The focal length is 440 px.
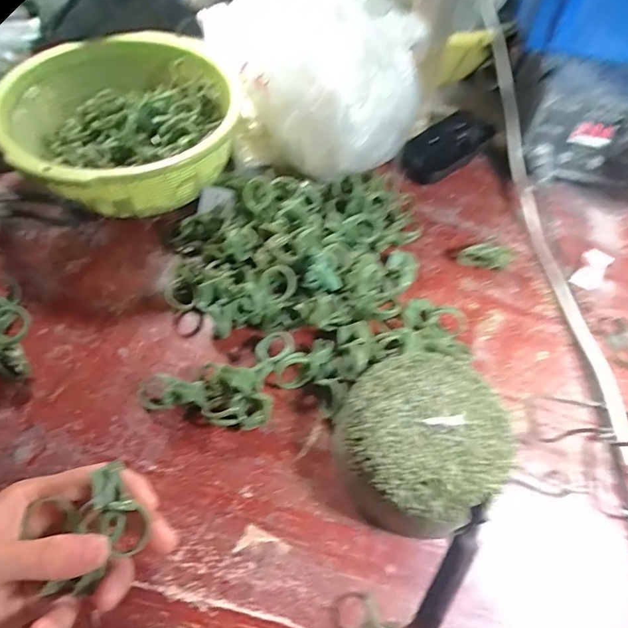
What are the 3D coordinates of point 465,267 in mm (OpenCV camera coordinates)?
(133, -41, 387)

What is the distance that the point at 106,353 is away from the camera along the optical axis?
33.1cm

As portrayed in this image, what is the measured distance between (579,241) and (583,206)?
0.053 m

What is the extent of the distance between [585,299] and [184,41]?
1.502 ft

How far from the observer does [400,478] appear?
0.244 metres

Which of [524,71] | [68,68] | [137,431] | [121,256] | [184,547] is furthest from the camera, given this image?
[524,71]

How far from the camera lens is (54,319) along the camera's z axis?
34.3 centimetres

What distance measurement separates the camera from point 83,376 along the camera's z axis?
1.042 feet

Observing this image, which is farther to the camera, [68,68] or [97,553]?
[68,68]

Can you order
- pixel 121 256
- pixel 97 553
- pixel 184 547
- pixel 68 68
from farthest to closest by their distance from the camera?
pixel 68 68 → pixel 121 256 → pixel 184 547 → pixel 97 553

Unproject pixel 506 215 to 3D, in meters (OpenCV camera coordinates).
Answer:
(0.187, -0.095, 0.428)

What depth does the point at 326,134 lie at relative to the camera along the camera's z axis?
14.32 inches

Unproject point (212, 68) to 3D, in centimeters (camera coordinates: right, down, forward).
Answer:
(-9.0, -21.8, 39.7)

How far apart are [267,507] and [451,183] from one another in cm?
34.8

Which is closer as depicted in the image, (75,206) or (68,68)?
(75,206)

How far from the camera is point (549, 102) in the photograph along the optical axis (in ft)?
1.285

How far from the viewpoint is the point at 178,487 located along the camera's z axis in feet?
0.915

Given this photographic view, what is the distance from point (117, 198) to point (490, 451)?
319mm

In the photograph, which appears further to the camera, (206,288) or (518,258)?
(518,258)

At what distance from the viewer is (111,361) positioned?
12.85 inches

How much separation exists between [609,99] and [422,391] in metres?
0.317

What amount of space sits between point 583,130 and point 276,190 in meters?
0.286

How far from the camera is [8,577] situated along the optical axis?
192 millimetres
